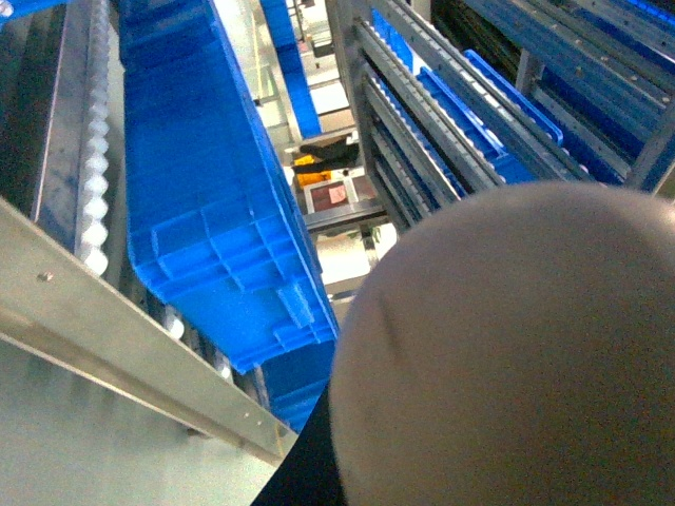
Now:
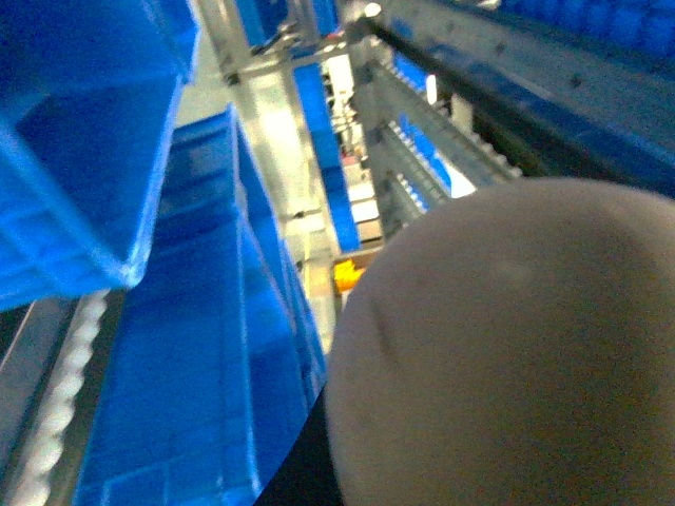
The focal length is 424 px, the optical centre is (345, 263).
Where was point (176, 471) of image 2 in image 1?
[211, 214]
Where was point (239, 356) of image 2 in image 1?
[247, 134]
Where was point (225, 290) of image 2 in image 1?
[220, 92]
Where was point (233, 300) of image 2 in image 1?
[230, 98]
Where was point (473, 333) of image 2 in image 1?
on the gripper
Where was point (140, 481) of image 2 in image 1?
[182, 225]
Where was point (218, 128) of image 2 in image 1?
out of view
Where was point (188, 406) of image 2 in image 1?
[209, 172]
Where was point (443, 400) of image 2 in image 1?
on the gripper
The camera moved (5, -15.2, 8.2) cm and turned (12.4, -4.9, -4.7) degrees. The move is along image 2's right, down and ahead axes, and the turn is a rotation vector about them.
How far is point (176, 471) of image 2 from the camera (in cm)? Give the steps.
In image 1: (211, 214)
Lens distortion: small
Corrected for the turn = (211, 214) rotated by (-12.4, 4.9, 4.7) degrees = (251, 297)
Shift in y = 297 - 471 = -174 px
Pixels from centre = 297 - 263 = 34 px
Depth = (focal length * move down - pixels from centre * move ahead) / shift = (424 * (-15.2) - 34 * 8.2) / (-174) = (-6444.8 - 278.8) / (-174) = -6723.6 / (-174) = 38.6 cm
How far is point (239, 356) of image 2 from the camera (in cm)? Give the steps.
In image 1: (247, 134)
Lens distortion: small
Corrected for the turn = (247, 134) rotated by (-12.4, 4.9, 4.7) degrees = (294, 225)
Shift in y = 225 - 356 = -131 px
Pixels from centre = 225 - 263 = -38 px
Depth = (focal length * move down - pixels from centre * move ahead) / shift = (424 * (-15.2) - (-38) * 8.2) / (-131) = (-6444.8 - (-311.6)) / (-131) = -6133.2 / (-131) = 46.8 cm
